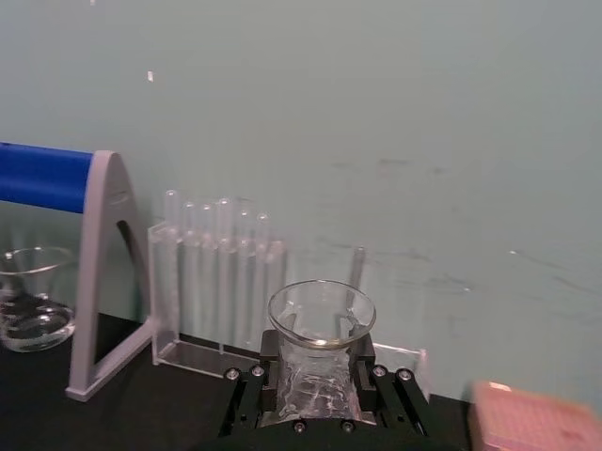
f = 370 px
How far back from the lens is the spot at (372, 58)? 38.0 centimeters
what's the real distance the spot at (263, 35) to the spot at (545, 32) 27.4 centimeters
Estimate how far from the lens the spot at (545, 32) is. 33.6 centimeters
Give the depth of the spot at (184, 377) relative to the camera. 45.7 centimeters
Along the viewing direction, how far away is the spot at (499, 380)? 43.7 centimeters
Is the spot at (263, 35) less than 20 centimeters away from where the picture was taken? No
Has the spot at (413, 319) got more than 100 centimeters of space between it and the camera? No
